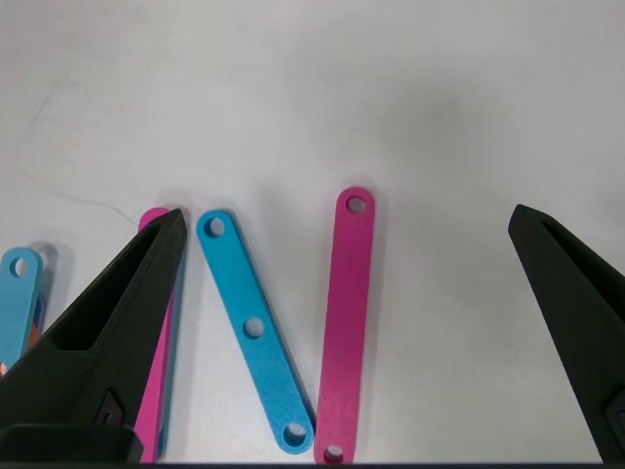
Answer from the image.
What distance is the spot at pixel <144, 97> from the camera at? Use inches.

approximately 8.6 in

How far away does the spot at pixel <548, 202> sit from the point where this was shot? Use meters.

approximately 0.191 m

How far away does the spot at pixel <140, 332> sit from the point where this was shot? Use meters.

approximately 0.094 m

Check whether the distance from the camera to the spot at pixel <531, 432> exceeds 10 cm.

yes

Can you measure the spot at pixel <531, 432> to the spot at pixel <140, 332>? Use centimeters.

approximately 17.0 cm

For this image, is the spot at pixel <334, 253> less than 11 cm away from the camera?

no

